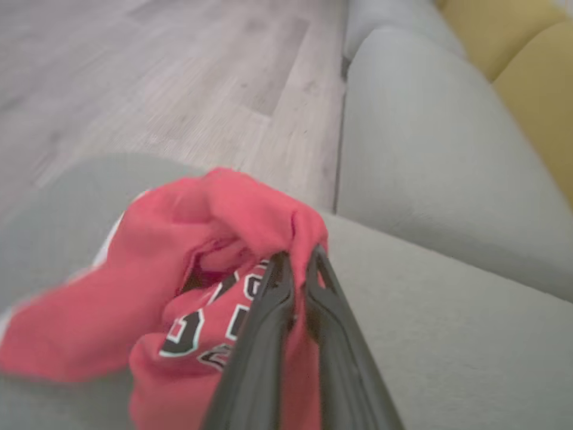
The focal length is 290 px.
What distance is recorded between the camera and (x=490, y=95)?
996 mm

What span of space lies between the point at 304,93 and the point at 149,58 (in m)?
0.627

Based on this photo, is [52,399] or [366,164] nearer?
[52,399]

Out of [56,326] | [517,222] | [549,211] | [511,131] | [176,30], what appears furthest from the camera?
[176,30]

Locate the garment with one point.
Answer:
(154, 281)

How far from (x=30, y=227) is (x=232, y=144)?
74.5 cm

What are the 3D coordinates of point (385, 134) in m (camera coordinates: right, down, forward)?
(0.230, -0.188, 0.675)

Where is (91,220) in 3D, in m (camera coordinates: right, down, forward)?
(-0.184, 0.005, 0.278)

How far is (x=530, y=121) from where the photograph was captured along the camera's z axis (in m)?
1.006

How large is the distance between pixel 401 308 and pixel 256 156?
2.470 feet

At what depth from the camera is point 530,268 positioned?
1.774ft

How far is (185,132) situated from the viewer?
930 millimetres

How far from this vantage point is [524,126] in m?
1.023

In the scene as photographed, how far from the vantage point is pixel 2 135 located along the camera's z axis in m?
0.725

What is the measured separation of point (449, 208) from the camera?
521 millimetres

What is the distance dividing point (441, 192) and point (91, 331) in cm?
55.8

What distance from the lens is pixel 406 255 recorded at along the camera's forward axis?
373mm

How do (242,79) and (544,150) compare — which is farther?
(242,79)
